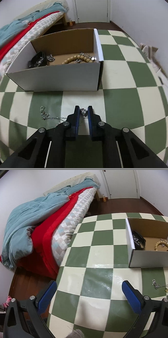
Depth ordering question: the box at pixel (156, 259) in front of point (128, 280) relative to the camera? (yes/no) Yes
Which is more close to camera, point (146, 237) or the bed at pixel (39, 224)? point (146, 237)
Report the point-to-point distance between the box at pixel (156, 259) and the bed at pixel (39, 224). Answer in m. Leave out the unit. 0.651
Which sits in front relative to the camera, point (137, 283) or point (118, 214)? point (137, 283)
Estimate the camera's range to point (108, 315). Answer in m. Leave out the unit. 0.125
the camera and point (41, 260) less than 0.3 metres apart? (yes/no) No
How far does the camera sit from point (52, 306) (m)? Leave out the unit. 0.174
